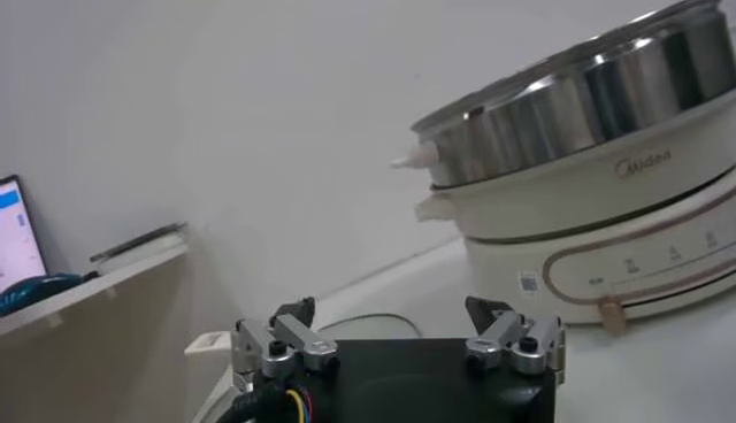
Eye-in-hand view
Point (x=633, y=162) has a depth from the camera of 263 mm.
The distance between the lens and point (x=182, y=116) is 744 mm.
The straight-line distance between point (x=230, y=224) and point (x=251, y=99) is 253 mm.
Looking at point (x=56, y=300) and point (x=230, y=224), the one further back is point (x=230, y=224).
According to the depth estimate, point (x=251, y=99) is 735 mm from the camera.
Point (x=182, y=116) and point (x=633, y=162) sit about 754 mm from each other.
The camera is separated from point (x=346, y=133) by 738 mm.
